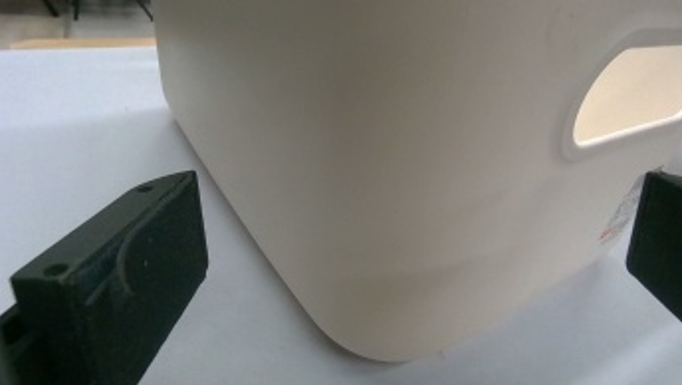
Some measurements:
Please tell me the depth of the handle cut-out @ (647, 92) as seen from the camera. Tell me briefly.
=> About 18.6 cm from the camera.
Is the point at (328, 175) farther from the camera than the point at (522, 20)?
=> yep
Taking 40 cm as the threshold, is the point at (435, 326) beyond it from the camera?
=> nope
Which object, the point at (50, 187) or the point at (677, 161), has more distance to the camera? Tell me briefly.
=> The point at (677, 161) is the farther one.
Say the depth of the point at (472, 90). Tell me briefly.
=> Approximately 9.2 cm.
how far is it the point at (328, 175) to the handle cut-out @ (647, 92)
Tell me briefly.
=> Just about 16.5 cm.
How far apart, point to point, are the point at (435, 326) and the point at (522, 20)? Tell me briefly.
=> Just about 10.6 cm.
